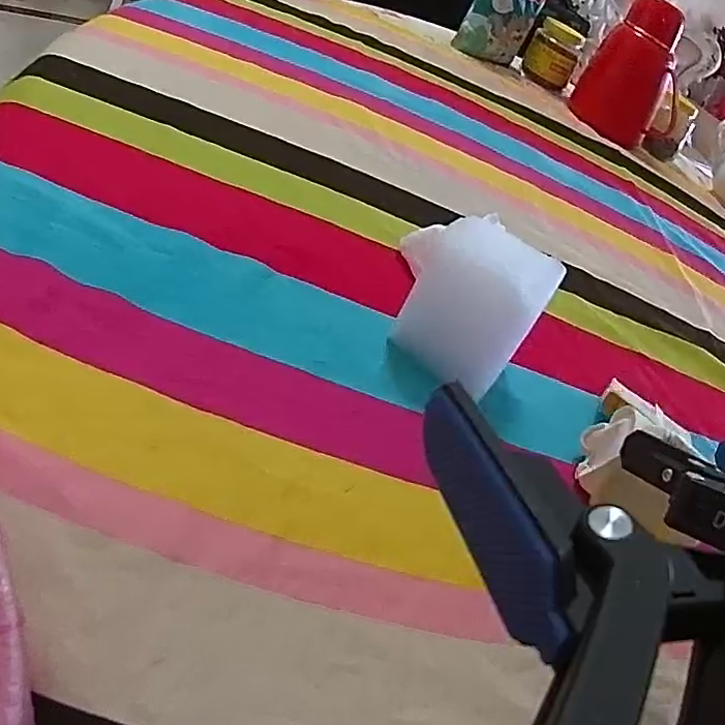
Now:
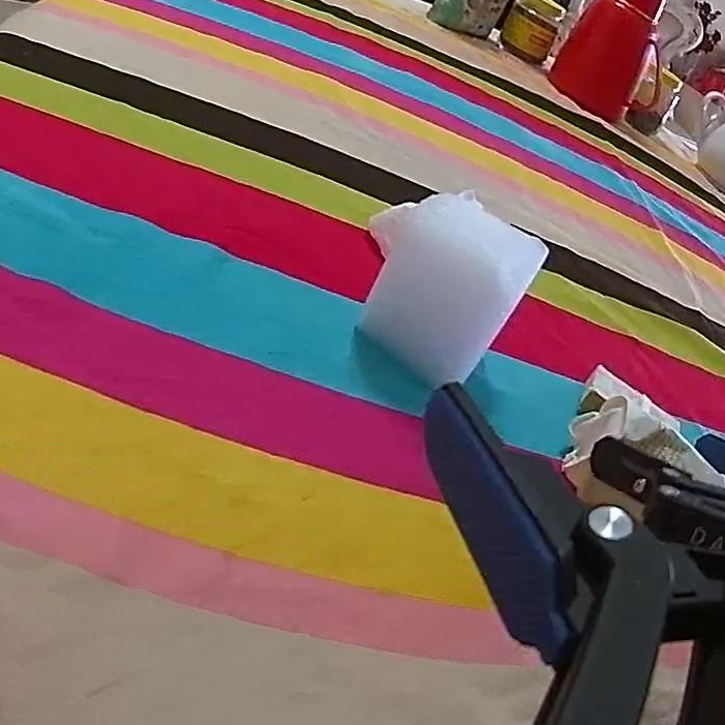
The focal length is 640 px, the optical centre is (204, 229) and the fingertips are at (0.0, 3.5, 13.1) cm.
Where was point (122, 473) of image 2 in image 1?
[182, 464]
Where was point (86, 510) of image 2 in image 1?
[150, 497]
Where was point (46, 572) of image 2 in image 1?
[113, 552]
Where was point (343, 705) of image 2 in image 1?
[379, 676]
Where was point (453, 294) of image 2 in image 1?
[478, 311]
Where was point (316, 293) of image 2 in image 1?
[353, 307]
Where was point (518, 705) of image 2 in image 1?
[534, 683]
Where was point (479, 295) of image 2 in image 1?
[502, 312]
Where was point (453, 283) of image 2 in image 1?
[478, 301]
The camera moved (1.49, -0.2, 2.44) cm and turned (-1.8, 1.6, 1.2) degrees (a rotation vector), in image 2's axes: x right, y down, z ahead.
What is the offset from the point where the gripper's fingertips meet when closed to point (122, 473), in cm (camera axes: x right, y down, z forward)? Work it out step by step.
In image 1: (182, 464)
Lens distortion: too large to triangulate
Depth ≈ 20.4 cm
Right of the camera ≈ -2.8 cm
Down from the camera ≈ 8.2 cm
Offset = (right, down, depth) - fingertips = (-2.8, 8.2, 20.4) - (0.0, 3.5, 13.1) = (-2.8, 4.7, 7.3) cm
Between the fingers? no
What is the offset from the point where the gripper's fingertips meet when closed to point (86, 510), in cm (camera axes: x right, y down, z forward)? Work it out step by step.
In image 1: (150, 497)
Lens distortion: too large to triangulate
Depth ≈ 18.9 cm
Right of the camera ≈ -3.8 cm
Down from the camera ≈ 9.0 cm
Offset = (right, down, depth) - fingertips = (-3.8, 9.0, 18.9) - (0.0, 3.5, 13.1) = (-3.8, 5.5, 5.8) cm
Between the fingers? no
